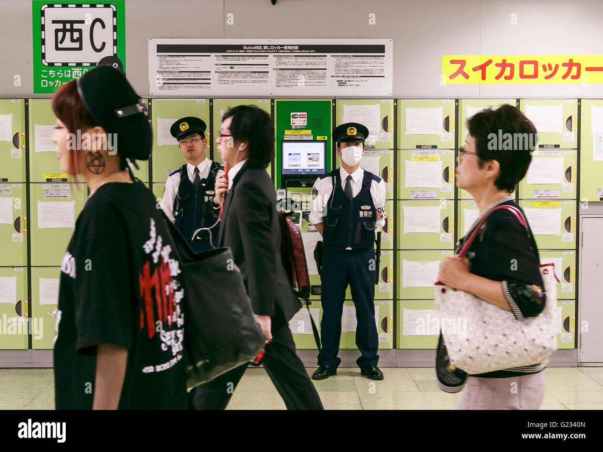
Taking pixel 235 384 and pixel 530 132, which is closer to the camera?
pixel 530 132

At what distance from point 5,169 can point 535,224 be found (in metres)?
4.40

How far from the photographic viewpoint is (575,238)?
4218 mm

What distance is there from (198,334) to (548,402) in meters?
3.04

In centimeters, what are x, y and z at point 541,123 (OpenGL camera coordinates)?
(198, 84, -418)

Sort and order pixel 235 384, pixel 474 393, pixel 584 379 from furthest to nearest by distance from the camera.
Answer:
pixel 584 379, pixel 235 384, pixel 474 393

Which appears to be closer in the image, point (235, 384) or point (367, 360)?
point (235, 384)

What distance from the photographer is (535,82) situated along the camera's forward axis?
13.9ft

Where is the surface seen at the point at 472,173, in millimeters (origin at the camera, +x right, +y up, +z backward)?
(507, 156, -1500)

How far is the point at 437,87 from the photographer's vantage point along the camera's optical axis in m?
4.26

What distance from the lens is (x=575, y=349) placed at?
4237 mm

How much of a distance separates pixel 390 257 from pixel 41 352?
3.00 metres

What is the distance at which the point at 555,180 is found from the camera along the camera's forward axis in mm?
4198

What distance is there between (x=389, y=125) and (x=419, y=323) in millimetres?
1673

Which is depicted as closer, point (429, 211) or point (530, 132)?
point (530, 132)

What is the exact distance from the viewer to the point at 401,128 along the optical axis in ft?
13.8

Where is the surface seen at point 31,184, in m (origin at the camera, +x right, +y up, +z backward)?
(-2.23, 0.34, -4.18)

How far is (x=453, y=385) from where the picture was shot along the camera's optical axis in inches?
58.0

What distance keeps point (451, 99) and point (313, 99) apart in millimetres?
1144

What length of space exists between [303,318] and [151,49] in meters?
2.57

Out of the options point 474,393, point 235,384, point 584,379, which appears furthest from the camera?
point 584,379

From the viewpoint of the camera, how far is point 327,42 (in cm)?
423

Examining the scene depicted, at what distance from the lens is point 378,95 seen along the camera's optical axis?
4242 mm
